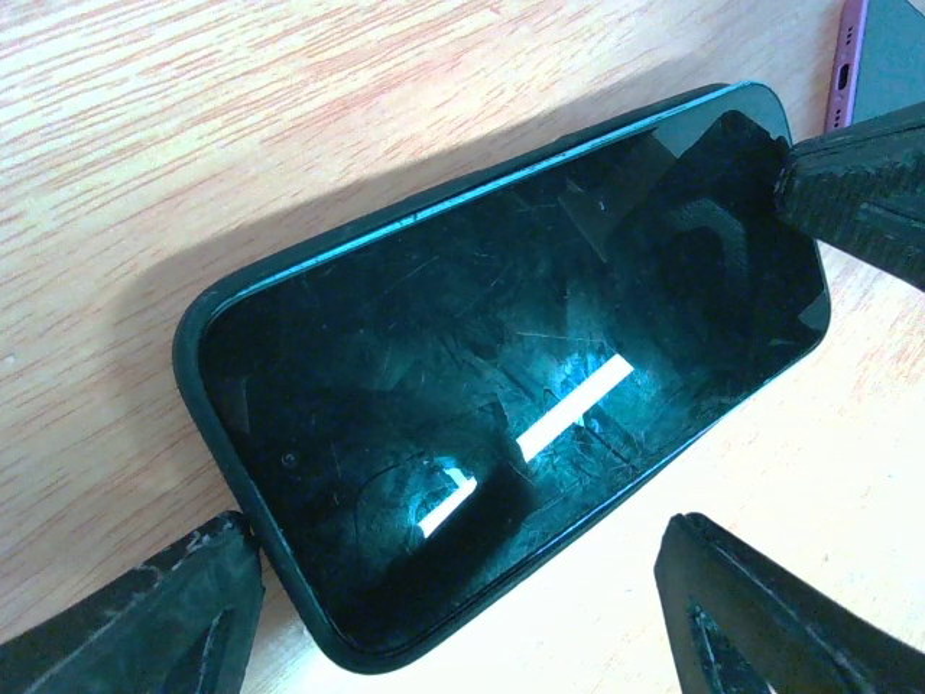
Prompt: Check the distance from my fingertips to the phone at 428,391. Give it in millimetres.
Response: 27

